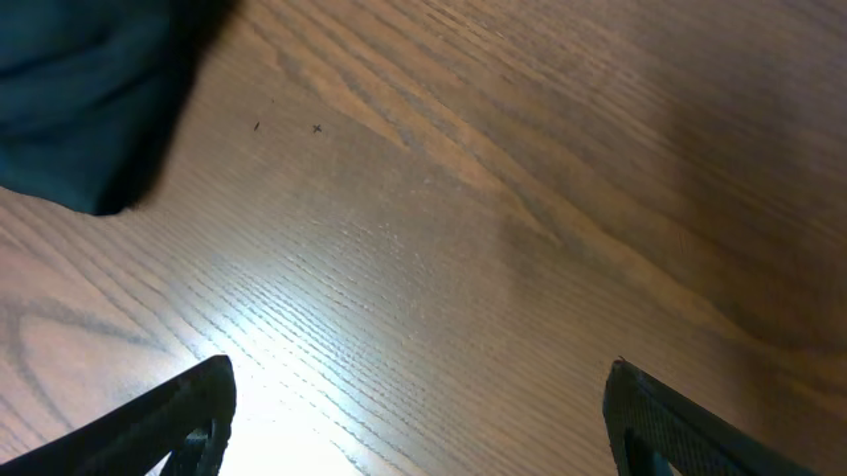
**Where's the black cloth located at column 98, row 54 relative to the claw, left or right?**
Left.

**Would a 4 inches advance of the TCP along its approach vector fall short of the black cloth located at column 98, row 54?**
Yes.

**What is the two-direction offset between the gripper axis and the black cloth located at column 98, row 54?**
Left: 7.6 inches and up: 2.5 inches.

